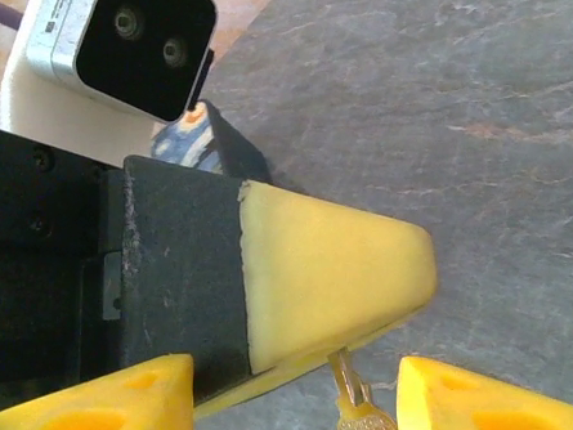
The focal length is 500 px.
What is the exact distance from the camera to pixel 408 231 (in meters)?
0.100

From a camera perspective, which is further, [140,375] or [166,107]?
[166,107]

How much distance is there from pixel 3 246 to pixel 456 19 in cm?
37.1

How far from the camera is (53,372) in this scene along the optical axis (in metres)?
0.119

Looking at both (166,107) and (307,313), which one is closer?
(307,313)

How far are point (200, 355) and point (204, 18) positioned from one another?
0.105 metres

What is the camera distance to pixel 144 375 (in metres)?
0.084

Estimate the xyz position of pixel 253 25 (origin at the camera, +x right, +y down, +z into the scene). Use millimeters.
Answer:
(-40, -229, 598)

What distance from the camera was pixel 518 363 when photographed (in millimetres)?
236

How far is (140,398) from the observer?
0.248 ft

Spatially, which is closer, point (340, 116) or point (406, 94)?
point (406, 94)

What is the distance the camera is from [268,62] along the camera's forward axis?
0.528 m

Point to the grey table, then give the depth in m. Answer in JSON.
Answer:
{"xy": [551, 41], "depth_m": 0.316}

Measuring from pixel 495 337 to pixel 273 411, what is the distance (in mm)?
138

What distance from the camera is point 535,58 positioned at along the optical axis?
317 mm

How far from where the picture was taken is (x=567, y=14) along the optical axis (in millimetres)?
318

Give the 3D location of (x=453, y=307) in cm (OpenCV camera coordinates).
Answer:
(9.0, 4.9, 26.9)

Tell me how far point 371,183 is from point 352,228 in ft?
0.851
